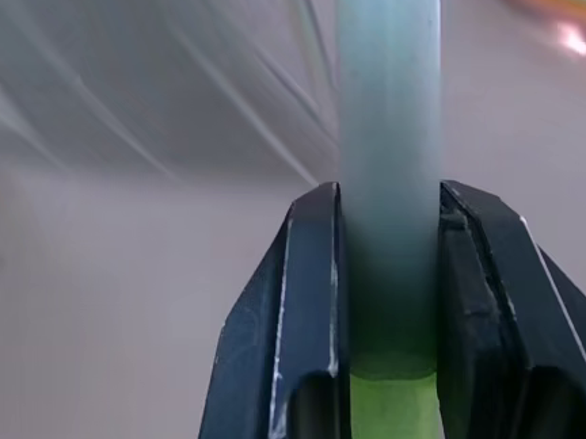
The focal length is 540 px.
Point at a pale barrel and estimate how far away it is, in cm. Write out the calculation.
Pixel: (385, 95)
Edge pixels: (338, 99), (440, 99)
Span in pixels = 440 − 338 = 102 px
Actual span ≈ 1.5 cm
Depth = focal length × actual span / span in pixels = 540 × 1.5 / 102 = 7.9 cm
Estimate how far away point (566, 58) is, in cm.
38.5
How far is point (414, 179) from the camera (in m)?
0.076
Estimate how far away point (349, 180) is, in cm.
7.8
